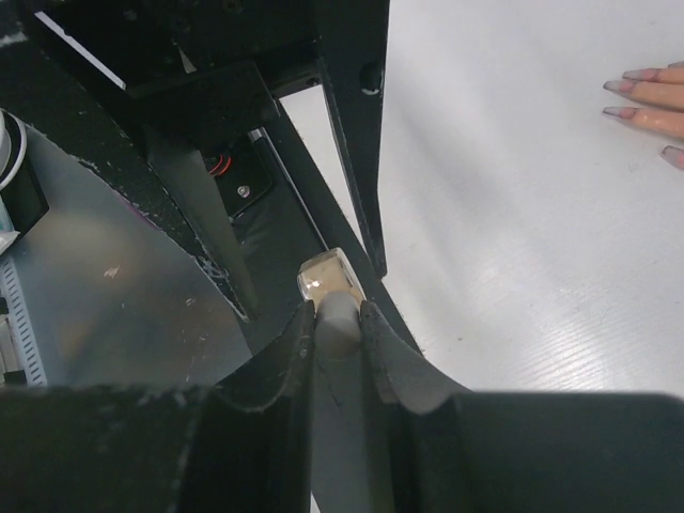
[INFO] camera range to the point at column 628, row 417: 33 millimeters
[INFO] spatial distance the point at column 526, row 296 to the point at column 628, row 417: 348 millimeters
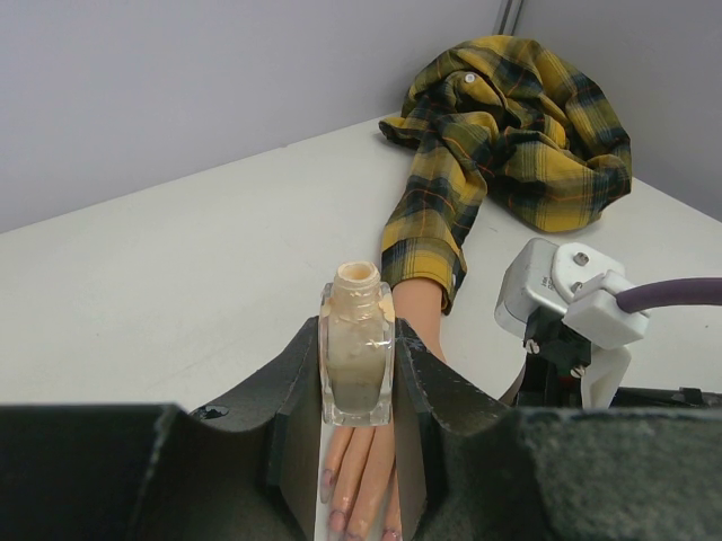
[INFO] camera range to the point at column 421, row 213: 462 millimeters
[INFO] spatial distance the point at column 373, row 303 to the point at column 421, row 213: 356 millimeters
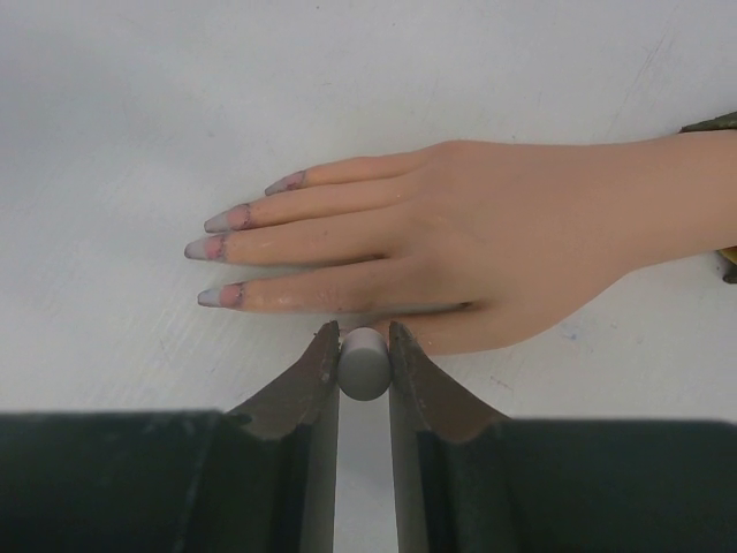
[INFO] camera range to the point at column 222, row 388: 185 millimeters
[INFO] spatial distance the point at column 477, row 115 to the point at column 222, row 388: 166 millimeters
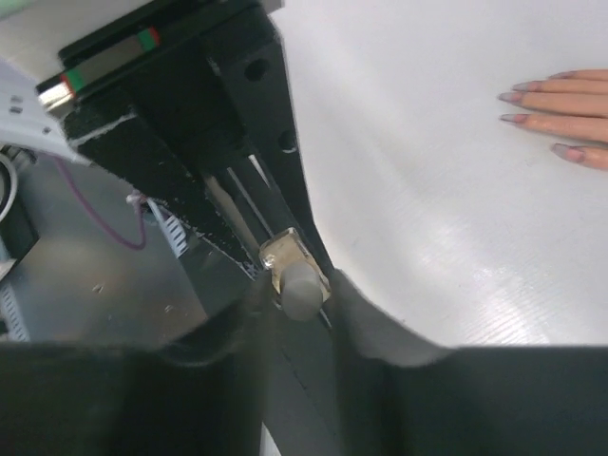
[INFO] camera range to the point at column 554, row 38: 352 millimeters
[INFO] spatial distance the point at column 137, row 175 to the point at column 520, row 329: 353 millimeters
